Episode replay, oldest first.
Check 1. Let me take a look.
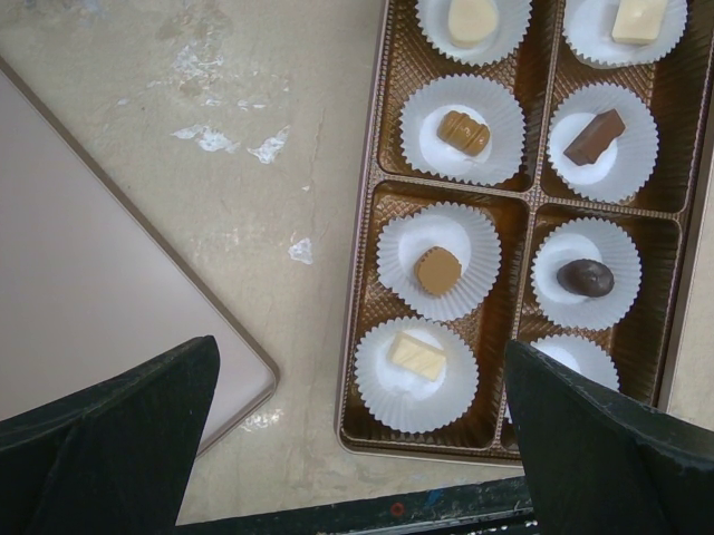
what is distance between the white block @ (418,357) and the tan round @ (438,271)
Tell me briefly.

About 57 millimeters.

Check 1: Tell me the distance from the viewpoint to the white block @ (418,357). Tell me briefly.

I'd estimate 311 millimeters.

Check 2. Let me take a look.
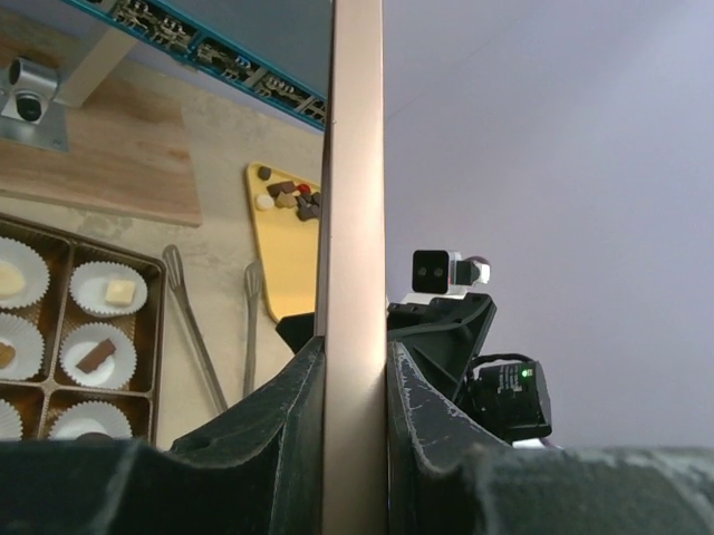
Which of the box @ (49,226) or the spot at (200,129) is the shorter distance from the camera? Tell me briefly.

I'd say the box @ (49,226).

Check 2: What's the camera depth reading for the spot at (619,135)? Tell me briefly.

It's about 770 millimeters away.

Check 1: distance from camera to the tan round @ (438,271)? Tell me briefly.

Close to 306 millimeters.

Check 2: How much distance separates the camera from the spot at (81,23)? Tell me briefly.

Maybe 686 millimeters.

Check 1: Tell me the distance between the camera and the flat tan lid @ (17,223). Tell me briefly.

Roughly 318 millimeters.

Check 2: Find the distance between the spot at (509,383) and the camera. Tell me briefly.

It's about 407 millimeters away.

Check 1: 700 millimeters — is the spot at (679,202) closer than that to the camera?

Yes

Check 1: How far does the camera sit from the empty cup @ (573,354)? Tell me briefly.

Close to 305 millimeters.

